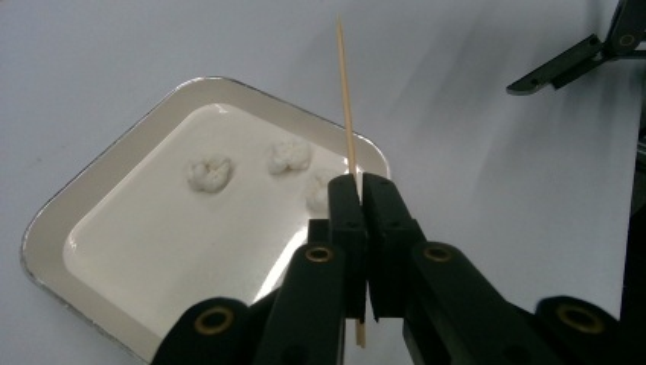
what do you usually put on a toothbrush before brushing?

toothpaste

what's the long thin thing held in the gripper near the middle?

a wooden skewer

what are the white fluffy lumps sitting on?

a whitish tray

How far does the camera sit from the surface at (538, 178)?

About 205 mm.

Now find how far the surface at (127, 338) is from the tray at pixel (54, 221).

~78 mm

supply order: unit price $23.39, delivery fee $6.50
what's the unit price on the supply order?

the unit price is $23.39.

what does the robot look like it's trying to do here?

it seems to be using a thin stick to spear or pick up some white lumps.

